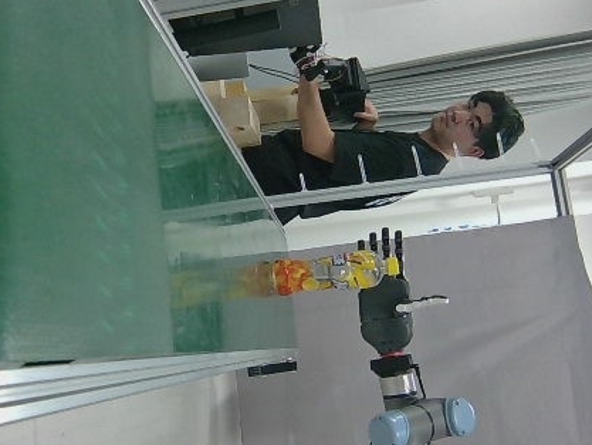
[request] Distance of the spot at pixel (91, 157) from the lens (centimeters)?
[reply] 30.4 cm
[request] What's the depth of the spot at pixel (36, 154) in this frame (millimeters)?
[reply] 242 mm
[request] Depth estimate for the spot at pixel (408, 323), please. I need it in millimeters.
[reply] 1403 mm
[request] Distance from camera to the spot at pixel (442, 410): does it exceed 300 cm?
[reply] no
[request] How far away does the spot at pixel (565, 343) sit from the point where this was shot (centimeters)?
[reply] 170.5 cm
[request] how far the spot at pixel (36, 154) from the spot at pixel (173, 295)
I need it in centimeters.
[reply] 21.1 cm
